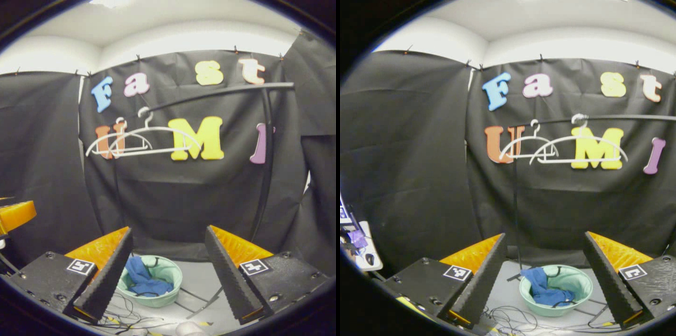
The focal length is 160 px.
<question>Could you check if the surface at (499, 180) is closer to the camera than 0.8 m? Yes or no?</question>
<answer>no</answer>
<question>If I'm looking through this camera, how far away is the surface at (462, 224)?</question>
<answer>1.060 m</answer>
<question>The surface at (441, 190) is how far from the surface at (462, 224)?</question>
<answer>0.335 m</answer>
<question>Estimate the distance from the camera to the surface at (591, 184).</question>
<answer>0.830 m</answer>
